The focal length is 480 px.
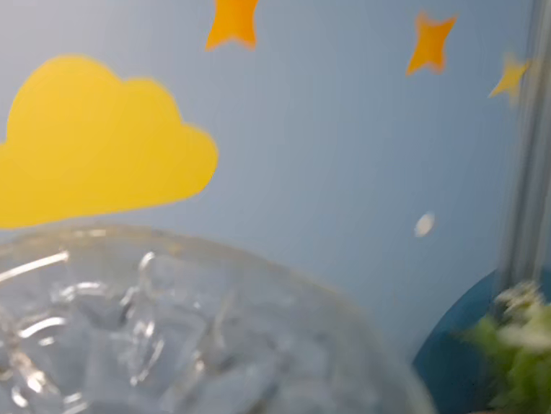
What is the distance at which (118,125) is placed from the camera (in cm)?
43.6

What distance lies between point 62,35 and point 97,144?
3.37 inches

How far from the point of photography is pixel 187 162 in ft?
1.573

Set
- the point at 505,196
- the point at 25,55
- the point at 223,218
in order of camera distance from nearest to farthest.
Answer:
1. the point at 25,55
2. the point at 223,218
3. the point at 505,196

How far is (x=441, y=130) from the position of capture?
0.657m

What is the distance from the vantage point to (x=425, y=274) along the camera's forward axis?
695 mm

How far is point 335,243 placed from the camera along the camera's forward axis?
598 millimetres

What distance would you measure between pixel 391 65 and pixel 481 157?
186mm

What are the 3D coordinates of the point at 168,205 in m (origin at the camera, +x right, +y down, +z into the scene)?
(-0.104, -0.002, 0.474)

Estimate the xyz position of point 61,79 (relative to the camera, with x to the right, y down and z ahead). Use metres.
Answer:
(-0.178, -0.102, 0.401)

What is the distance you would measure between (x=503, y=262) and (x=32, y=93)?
2.127ft

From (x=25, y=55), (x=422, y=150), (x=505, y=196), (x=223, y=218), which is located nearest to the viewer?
(x=25, y=55)

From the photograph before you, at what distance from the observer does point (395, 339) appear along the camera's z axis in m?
0.691

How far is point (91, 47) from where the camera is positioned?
0.411 meters

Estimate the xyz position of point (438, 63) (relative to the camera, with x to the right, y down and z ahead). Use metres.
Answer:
(0.156, -0.132, 0.634)

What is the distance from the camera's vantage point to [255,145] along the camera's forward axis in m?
0.519

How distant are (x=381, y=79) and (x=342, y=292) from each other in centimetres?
21.3

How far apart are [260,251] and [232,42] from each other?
0.192 metres

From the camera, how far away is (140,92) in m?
0.443

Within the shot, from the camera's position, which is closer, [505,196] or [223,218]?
[223,218]

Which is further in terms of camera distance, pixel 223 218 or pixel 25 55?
pixel 223 218

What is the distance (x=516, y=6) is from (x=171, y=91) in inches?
16.12
